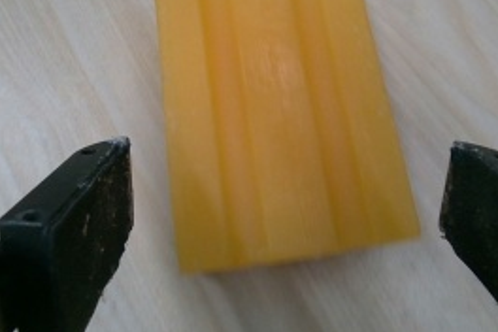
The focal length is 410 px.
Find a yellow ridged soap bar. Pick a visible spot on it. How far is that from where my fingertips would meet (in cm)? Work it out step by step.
Where the fingertips would meet: pixel (278, 153), depth ≈ 11.2 cm
Yellow ridged soap bar: pixel (276, 93), depth ≈ 12.9 cm
Forward = object depth - fingertip depth = 12.9 - 11.2 = 1.7 cm
Right of the fingertips ≈ 0.1 cm
Down from the fingertips ≈ -1.8 cm
Total distance = √(forward² + right² + down²) = √(1.7² + 0.1² + (-1.8)²) = 2.5 cm
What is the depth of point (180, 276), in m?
0.141
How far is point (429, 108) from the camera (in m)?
0.158
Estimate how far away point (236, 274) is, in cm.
14.2
